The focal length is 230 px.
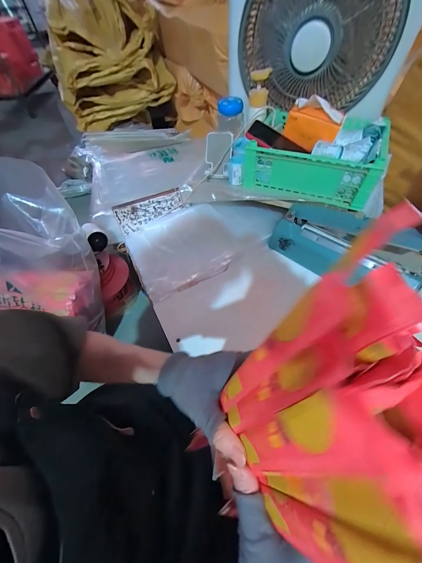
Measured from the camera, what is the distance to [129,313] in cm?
104.5

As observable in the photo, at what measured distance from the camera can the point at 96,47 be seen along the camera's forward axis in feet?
3.45

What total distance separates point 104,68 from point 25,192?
93.7cm

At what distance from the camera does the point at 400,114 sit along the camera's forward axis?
0.68 metres

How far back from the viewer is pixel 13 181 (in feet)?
2.00

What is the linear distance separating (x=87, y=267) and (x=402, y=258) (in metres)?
0.81

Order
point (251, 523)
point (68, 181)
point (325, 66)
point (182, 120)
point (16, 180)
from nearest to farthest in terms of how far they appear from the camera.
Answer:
point (251, 523) < point (325, 66) < point (16, 180) < point (182, 120) < point (68, 181)

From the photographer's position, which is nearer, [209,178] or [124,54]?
[209,178]

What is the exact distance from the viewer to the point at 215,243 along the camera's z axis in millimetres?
593

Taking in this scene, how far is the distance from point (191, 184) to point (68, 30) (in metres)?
1.15

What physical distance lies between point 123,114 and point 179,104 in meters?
0.36

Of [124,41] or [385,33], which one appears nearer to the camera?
[385,33]

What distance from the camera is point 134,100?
1.28 metres

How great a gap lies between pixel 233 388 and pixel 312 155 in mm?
505

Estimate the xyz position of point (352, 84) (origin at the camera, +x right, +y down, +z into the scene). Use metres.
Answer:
(0.361, -0.502, 0.586)

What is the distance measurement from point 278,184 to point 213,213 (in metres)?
0.19

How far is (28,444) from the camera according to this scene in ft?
0.62

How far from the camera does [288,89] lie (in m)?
0.58

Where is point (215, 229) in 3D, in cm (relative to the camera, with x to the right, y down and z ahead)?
(1.2, -14.1, 62.5)

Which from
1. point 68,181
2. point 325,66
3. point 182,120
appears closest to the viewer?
point 325,66

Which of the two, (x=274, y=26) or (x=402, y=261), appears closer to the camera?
(x=402, y=261)

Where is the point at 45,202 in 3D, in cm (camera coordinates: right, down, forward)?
(-46.9, -22.5, 65.2)

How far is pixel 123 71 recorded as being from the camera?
1176 millimetres
